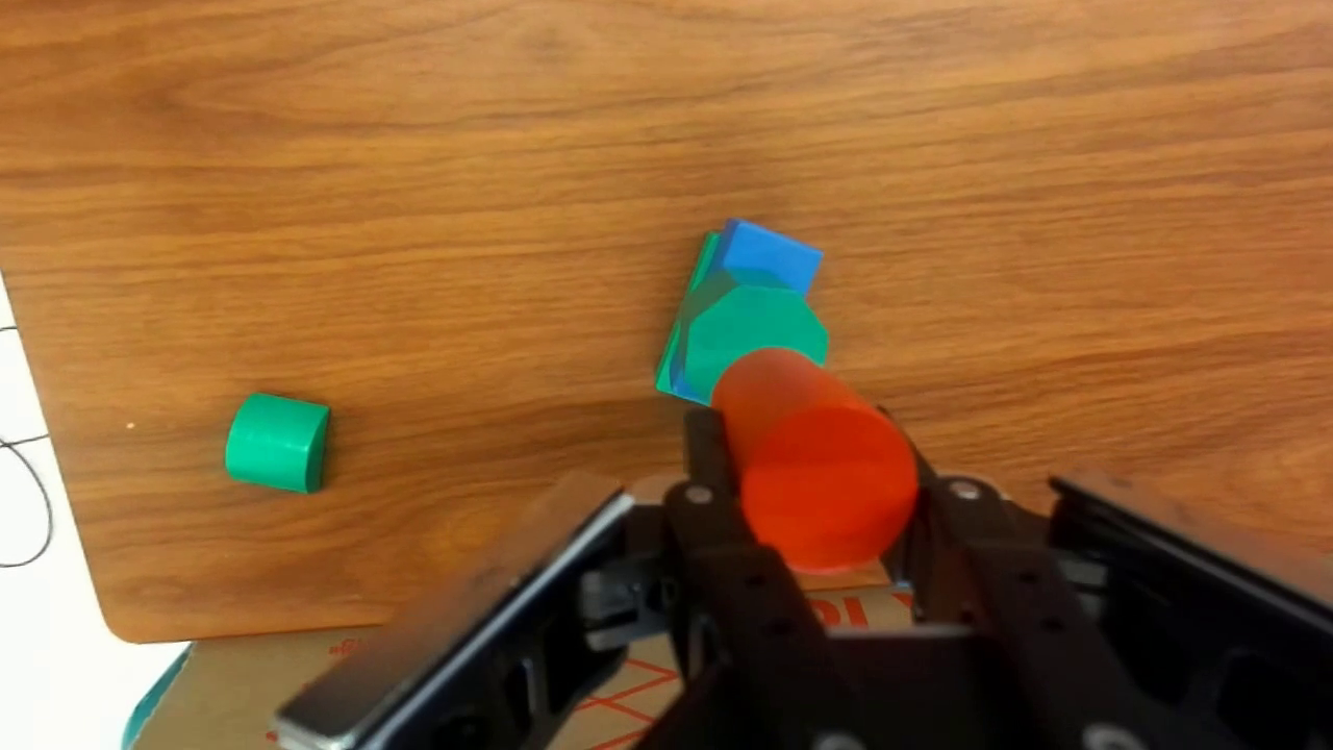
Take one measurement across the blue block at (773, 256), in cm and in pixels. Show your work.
True span: about 3.2 cm
Edge pixels: (719, 244), (817, 267)
Span in the image = sqrt((817 - 719)^2 + (267 - 244)^2) = 101 px
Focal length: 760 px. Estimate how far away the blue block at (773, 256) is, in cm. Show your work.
Distance = focal length * true span / span in the image = 760 * 3.2 / 101 = 24.1 cm
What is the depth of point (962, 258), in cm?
27.9
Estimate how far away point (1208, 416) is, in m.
0.296
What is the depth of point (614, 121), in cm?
26.5
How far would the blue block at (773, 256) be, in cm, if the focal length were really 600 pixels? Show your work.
Distance = focal length * true span / span in the image = 600 * 3.2 / 101 = 19.0 cm
